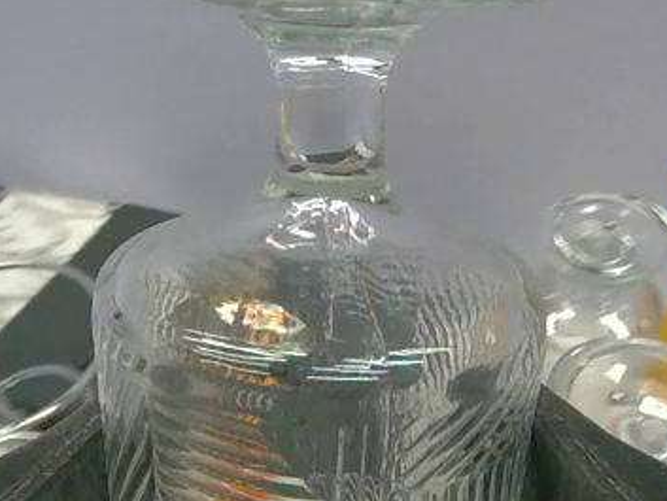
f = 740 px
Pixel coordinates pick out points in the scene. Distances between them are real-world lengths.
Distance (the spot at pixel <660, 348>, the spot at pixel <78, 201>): 76.6 centimetres
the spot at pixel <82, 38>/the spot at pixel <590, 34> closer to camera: the spot at pixel <590, 34>
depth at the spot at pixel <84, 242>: 86.9 centimetres
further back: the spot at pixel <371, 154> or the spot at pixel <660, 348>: the spot at pixel <660, 348>
